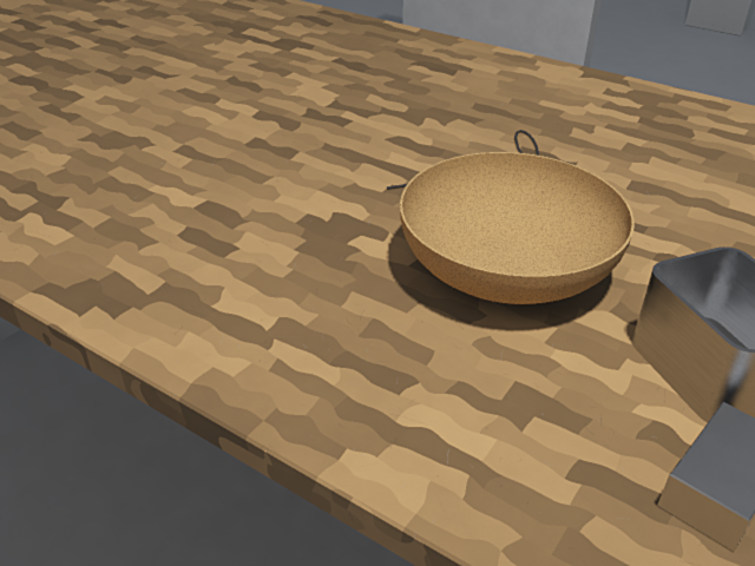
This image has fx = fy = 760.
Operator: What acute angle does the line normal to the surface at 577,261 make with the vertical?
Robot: 30 degrees.
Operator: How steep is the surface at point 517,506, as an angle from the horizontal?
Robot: 0 degrees.
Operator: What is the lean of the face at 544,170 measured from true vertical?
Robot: 10 degrees.
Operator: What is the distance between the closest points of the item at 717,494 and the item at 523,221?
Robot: 12.0cm.
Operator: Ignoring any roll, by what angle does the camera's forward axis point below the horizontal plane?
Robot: 38 degrees.
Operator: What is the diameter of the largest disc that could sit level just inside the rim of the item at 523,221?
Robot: 17.6cm.
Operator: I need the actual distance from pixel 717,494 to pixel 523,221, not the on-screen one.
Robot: 30.7cm.
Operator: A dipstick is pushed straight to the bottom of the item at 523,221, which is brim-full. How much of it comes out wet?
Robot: 5.6cm.
